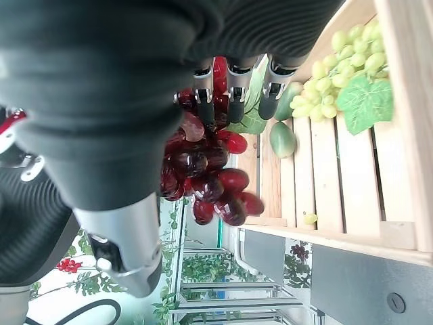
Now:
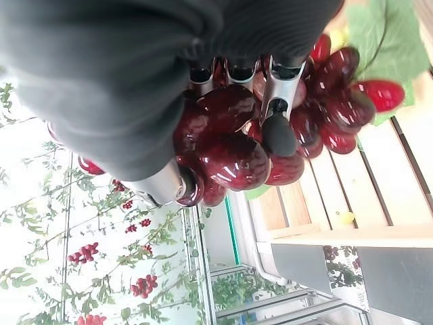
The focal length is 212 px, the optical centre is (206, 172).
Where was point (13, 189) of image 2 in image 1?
hidden
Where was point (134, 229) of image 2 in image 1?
hidden
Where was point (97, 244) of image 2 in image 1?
hidden
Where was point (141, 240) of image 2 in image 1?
hidden
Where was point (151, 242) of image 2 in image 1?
hidden
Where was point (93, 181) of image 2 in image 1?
hidden
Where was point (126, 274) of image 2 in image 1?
hidden
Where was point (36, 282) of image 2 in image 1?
hidden
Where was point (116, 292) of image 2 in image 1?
hidden
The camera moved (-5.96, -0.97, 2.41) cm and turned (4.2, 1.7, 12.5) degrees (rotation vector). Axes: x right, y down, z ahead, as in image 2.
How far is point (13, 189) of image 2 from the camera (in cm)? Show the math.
Same point in image 1: hidden, so can't triangulate
Depth ≈ 85.2 cm
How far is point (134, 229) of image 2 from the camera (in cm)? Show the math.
Same point in image 1: hidden, so can't triangulate
Depth ≈ 91.4 cm
